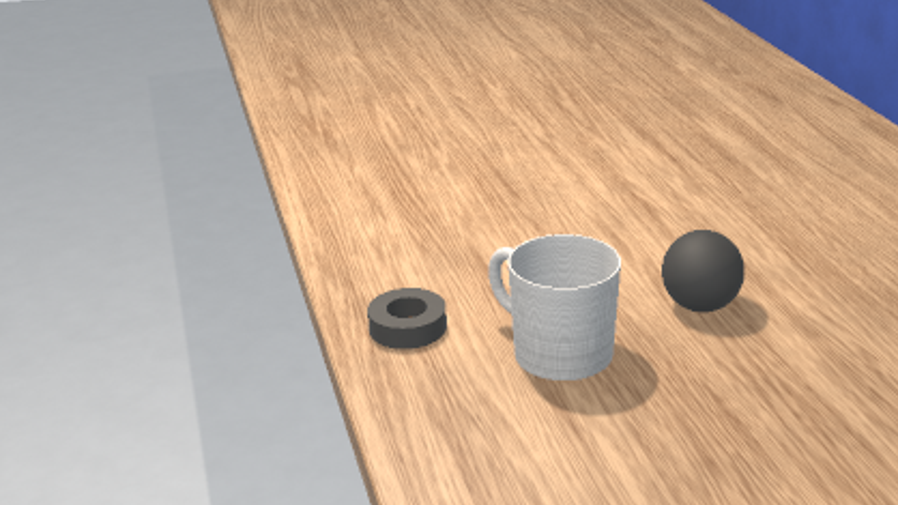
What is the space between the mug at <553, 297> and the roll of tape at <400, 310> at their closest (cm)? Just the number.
3.9
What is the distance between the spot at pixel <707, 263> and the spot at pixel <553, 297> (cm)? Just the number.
14.8
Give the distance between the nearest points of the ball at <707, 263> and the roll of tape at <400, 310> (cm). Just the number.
17.5
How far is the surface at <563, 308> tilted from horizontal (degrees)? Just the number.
87
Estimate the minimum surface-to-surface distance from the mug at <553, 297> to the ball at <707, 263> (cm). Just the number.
5.9
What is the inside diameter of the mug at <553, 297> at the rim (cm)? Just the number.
8.1
